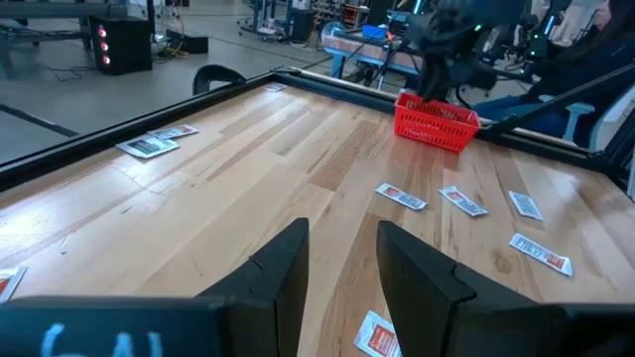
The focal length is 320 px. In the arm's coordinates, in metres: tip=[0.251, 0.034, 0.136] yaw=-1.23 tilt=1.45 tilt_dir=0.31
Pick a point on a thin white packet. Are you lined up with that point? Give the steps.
Thin white packet: pixel (559, 262)
Where the gripper would land if lowered vertically: below the picture
Gap right in the picture ≈ 0.289 m
Gap up in the picture ≈ 0.189 m
Picture right, in the arm's axes = (cos(yaw), sin(yaw)) = (cos(-1.23), sin(-1.23)) = (0.334, -0.942)
Picture up, in the arm's axes = (-sin(yaw), cos(yaw)) = (0.942, 0.334)
Move = gap right × picture right + gap up × picture up = 0.289 × (0.334, -0.942) + 0.189 × (0.942, 0.334) = (0.275, -0.209) m
New position = tip + move = (0.251, 0.034) + (0.275, -0.209) = (0.526, -0.175) m
Distance to move = √(0.275² + (-0.209)²) = 0.345 m
Lined up (within 0.02 m)? 0.345 ≥ 0.02, so no
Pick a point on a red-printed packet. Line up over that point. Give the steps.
Red-printed packet: pixel (375, 340)
Where the gripper would land if lowered vertically: below the picture
Gap right in the picture ≈ 0.059 m
Gap up in the picture ≈ 0.069 m
Picture right, in the arm's axes = (cos(yaw), sin(yaw)) = (cos(-1.23), sin(-1.23)) = (0.334, -0.942)
Picture up, in the arm's axes = (-sin(yaw), cos(yaw)) = (0.942, 0.334)
Move = gap right × picture right + gap up × picture up = 0.059 × (0.334, -0.942) + 0.069 × (0.942, 0.334) = (0.085, -0.033) m
New position = tip + move = (0.251, 0.034) + (0.085, -0.033) = (0.336, 0.001) m
Distance to move = √(0.085² + (-0.033)²) = 0.091 m
Lined up already (within 0.02 m)? 0.091 ≥ 0.02, so no
